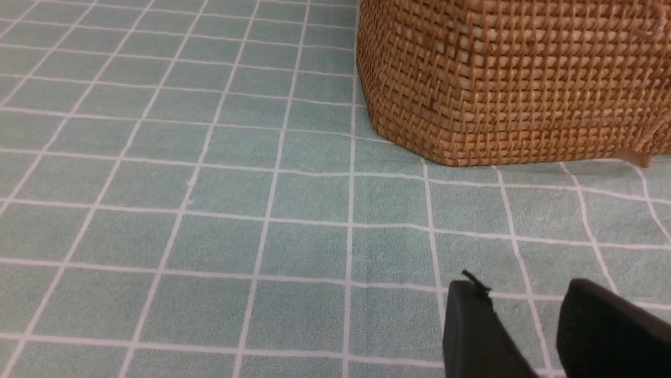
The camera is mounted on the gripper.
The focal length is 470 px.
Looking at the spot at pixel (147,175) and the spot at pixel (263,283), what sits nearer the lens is the spot at pixel (263,283).
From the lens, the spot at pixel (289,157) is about 12.1 inches away.
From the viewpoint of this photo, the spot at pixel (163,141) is 12.2 inches away.
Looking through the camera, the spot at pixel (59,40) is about 15.2 inches away.
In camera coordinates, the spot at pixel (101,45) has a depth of 15.2 inches.
